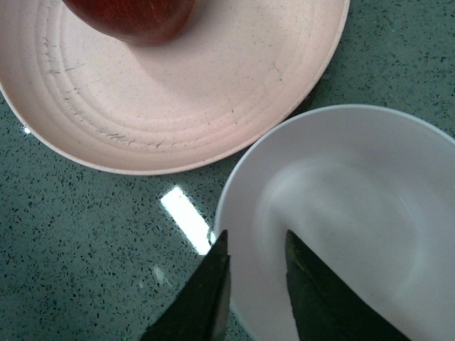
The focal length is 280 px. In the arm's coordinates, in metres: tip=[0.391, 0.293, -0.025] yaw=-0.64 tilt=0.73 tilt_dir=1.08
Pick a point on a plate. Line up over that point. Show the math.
Plate: pixel (177, 99)
Where the gripper would land: (254, 235)
Error right in the image ≈ -0.050 m
Error up in the image ≈ 0.085 m
Image right, in the arm's axes = (cos(yaw), sin(yaw)) = (cos(-0.64), sin(-0.64)) = (0.802, -0.597)
Image up, in the arm's axes = (-sin(yaw), cos(yaw)) = (0.597, 0.802)
Move = error right × image right + error up × image up = -0.050 × (0.802, -0.597) + 0.085 × (0.597, 0.802) = (0.011, 0.098) m
Goal = tip + move = (0.391, 0.293) + (0.011, 0.098) = (0.402, 0.391) m
Length of the move = √(0.011² + 0.098²) = 0.099 m
Lined up already (within 0.02 m)? 0.099 ≥ 0.02, so no
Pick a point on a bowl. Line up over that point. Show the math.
Bowl: pixel (355, 207)
Where the gripper would land: (254, 235)
Error right in the image ≈ 0.057 m
Error up in the image ≈ 0.017 m
Image right, in the arm's axes = (cos(yaw), sin(yaw)) = (cos(-0.64), sin(-0.64)) = (0.802, -0.597)
Image up, in the arm's axes = (-sin(yaw), cos(yaw)) = (0.597, 0.802)
Move = error right × image right + error up × image up = 0.057 × (0.802, -0.597) + 0.017 × (0.597, 0.802) = (0.056, -0.020) m
Goal = tip + move = (0.391, 0.293) + (0.056, -0.020) = (0.447, 0.273) m
Length of the move = √(0.056² + (-0.020)²) = 0.059 m
Lined up already (within 0.02 m)? 0.059 ≥ 0.02, so no
